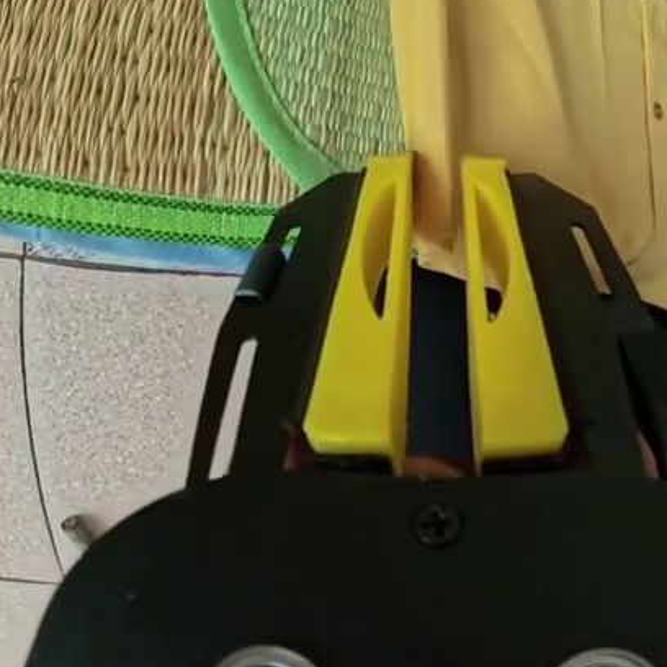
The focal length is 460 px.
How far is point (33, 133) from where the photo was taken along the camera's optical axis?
13.1 centimetres

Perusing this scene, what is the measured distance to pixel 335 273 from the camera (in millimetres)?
91

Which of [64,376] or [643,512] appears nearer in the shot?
[643,512]

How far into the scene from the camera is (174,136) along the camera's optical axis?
0.497 ft

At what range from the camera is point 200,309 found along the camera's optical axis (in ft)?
2.534

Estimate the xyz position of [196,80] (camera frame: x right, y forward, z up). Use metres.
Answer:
(-0.054, 0.148, 0.086)

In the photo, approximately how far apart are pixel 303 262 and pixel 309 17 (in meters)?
0.123

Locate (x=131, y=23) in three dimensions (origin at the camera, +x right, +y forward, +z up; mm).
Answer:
(-77, 131, 99)

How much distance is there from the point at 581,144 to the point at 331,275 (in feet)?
0.767

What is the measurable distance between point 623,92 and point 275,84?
0.264 m

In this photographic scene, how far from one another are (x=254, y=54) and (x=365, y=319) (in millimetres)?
125

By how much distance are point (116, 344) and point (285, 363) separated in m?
0.737

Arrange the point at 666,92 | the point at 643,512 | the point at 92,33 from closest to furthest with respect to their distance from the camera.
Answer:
1. the point at 643,512
2. the point at 92,33
3. the point at 666,92

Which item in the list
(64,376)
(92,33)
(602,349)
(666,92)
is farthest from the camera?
(64,376)

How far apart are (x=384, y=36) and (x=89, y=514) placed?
940mm

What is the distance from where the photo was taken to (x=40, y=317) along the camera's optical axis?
671 millimetres

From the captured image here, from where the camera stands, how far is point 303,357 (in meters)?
0.081

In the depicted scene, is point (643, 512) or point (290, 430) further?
point (290, 430)

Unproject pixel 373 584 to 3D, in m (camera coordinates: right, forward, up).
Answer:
(0.003, 0.054, -0.031)

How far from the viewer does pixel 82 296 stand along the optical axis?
0.686 m

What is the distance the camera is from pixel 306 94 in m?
0.163

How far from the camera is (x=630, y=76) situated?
253 millimetres

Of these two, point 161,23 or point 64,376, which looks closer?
point 161,23
